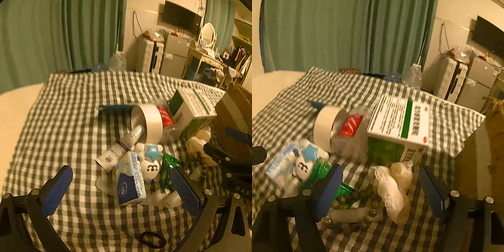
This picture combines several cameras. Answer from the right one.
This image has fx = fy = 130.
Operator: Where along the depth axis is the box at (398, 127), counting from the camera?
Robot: 0.162 m or so.
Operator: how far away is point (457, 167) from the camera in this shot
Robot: Estimated at 0.202 m.
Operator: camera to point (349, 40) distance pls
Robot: It's roughly 1.381 m from the lens.
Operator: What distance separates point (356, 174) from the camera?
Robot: It's 0.204 m away.
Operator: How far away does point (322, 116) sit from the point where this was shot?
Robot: Approximately 0.191 m.
